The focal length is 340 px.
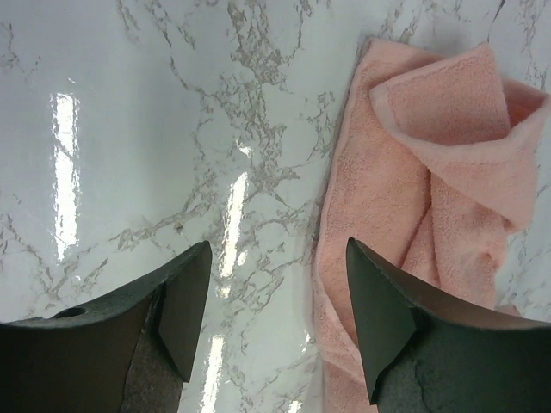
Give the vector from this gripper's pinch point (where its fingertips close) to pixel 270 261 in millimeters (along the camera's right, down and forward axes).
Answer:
(-5, 19, 91)

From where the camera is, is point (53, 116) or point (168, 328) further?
point (53, 116)

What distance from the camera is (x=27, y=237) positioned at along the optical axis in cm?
18.0

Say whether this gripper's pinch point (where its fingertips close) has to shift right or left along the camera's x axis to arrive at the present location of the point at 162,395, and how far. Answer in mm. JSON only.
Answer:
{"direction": "left", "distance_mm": 30}

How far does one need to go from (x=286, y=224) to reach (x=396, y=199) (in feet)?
0.298

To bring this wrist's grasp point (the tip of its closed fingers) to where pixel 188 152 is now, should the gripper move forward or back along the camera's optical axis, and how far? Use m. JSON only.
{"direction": "forward", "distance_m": 0.046}

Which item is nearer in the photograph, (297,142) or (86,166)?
(86,166)

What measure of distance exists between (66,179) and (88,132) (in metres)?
0.028

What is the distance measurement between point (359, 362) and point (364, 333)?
0.165 metres

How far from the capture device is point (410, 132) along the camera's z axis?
0.226 meters

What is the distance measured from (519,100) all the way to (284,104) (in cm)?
17.1

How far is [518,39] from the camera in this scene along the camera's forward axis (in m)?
0.253

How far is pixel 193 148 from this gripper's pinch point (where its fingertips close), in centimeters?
8.5

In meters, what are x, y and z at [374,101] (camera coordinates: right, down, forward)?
(0.060, -0.068, 0.214)

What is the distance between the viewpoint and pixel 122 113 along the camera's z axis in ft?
0.577

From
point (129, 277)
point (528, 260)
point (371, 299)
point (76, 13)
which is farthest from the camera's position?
point (528, 260)

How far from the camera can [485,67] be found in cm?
20.8

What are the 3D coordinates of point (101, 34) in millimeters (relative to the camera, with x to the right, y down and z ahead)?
(-87, -84, 161)

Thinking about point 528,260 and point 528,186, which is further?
point 528,260

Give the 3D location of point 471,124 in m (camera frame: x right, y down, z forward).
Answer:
(0.128, -0.056, 0.224)

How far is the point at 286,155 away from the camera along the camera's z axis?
8.55 inches

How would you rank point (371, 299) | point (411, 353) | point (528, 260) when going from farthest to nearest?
point (528, 260)
point (371, 299)
point (411, 353)

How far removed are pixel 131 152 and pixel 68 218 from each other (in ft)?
0.165

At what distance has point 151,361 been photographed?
3.25 inches

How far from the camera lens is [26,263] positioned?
184 millimetres

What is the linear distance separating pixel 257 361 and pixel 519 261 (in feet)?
0.952

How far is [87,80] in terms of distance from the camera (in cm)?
16.6
